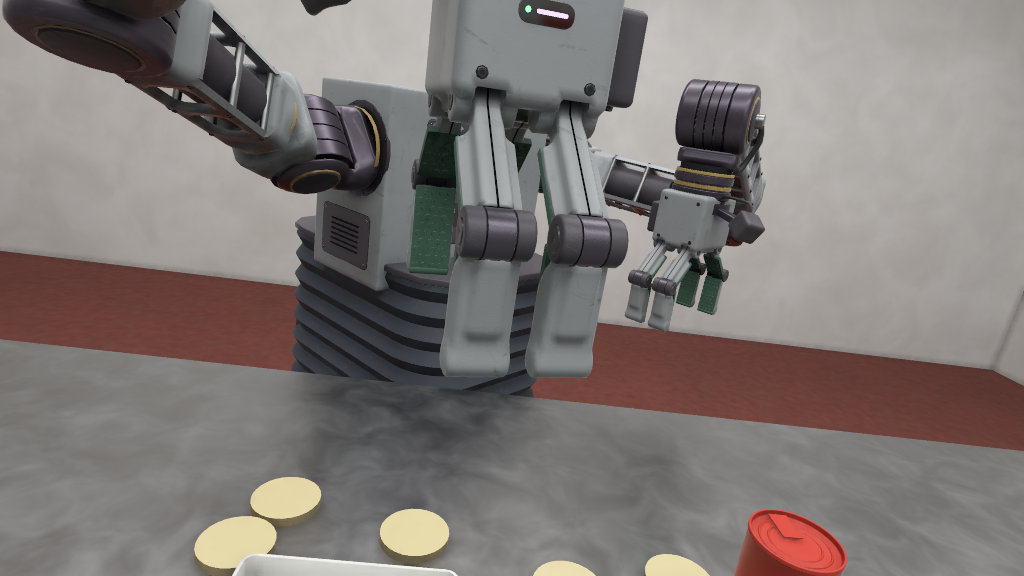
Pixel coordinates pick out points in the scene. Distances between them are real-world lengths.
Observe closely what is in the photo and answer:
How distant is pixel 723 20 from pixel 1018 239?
250.5cm

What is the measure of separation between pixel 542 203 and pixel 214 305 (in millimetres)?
2009

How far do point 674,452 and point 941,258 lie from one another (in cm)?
417.0

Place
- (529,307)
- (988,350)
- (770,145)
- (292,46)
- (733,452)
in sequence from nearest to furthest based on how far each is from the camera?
(733,452), (529,307), (292,46), (770,145), (988,350)

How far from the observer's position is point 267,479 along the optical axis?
0.562 m

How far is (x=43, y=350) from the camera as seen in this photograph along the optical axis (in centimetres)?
74.3

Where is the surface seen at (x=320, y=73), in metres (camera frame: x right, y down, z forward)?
(-1.123, -1.258, 3.426)

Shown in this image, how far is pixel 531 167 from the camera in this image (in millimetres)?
1034

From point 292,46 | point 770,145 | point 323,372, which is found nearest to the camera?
point 323,372

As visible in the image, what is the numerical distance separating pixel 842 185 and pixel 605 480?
12.434ft

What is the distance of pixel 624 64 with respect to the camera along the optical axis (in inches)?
8.88

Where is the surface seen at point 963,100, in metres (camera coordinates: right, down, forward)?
(2.793, -1.160, 3.613)

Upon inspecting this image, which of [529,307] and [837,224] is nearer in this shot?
[529,307]

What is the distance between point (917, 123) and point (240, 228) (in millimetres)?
4281

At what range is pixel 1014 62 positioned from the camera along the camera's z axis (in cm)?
356.0

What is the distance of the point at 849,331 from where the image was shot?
402.3 cm

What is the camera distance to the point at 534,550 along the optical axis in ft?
1.705

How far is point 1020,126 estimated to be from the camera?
3.671 meters

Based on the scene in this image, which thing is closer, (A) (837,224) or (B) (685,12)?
(B) (685,12)

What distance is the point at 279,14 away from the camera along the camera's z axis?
10.925 feet

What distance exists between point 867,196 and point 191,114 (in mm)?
4133

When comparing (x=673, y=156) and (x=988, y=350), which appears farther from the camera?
(x=988, y=350)

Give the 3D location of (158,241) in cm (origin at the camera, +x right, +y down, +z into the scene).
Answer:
(-221.9, -29.2, 366.7)
